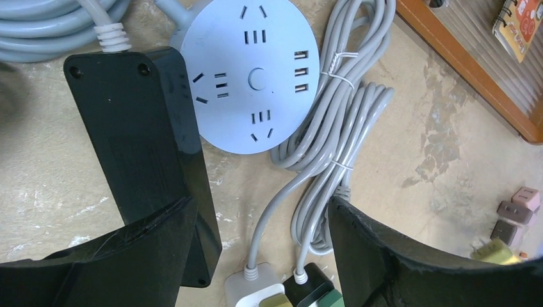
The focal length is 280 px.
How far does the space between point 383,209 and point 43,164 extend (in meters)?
0.331

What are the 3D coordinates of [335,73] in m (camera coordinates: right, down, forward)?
(0.049, -0.068, 0.225)

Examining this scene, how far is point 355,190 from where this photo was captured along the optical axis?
12.09 inches

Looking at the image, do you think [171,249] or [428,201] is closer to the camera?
[171,249]

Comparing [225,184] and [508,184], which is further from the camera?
[508,184]

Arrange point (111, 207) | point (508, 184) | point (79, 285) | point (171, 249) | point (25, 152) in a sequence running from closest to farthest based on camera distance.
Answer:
point (79, 285) → point (171, 249) → point (25, 152) → point (111, 207) → point (508, 184)

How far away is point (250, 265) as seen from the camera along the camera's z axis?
0.248 meters

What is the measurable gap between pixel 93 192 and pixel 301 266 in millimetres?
193

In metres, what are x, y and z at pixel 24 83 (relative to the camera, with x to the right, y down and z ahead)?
(-0.146, -0.042, 0.158)

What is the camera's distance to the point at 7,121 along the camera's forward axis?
0.521 ft

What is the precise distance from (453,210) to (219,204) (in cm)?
36.9

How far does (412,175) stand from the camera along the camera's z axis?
1.141 feet

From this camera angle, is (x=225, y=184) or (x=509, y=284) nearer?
(x=509, y=284)

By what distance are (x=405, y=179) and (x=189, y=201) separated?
0.291 metres

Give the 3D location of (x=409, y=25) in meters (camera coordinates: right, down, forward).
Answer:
(0.137, -0.133, 0.278)

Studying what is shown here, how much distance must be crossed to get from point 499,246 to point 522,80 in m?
0.244

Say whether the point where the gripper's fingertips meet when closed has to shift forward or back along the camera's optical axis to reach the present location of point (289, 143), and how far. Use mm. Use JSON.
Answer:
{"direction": "forward", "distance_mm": 77}

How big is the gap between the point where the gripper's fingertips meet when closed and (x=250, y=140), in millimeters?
63

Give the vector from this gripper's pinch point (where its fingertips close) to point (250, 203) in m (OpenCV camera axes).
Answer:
(-0.015, 0.018, 0.101)

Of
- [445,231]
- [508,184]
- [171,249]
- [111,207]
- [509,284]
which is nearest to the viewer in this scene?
[509,284]

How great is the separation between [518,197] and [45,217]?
672 mm

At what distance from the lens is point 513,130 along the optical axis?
0.439 metres

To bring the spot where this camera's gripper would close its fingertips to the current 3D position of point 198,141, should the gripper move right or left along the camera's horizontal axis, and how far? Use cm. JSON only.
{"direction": "left", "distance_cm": 4.0}

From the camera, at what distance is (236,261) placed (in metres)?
0.259

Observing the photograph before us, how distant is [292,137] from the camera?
8.85 inches

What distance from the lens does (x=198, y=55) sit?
0.158m

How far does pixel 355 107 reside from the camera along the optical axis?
23.5 centimetres
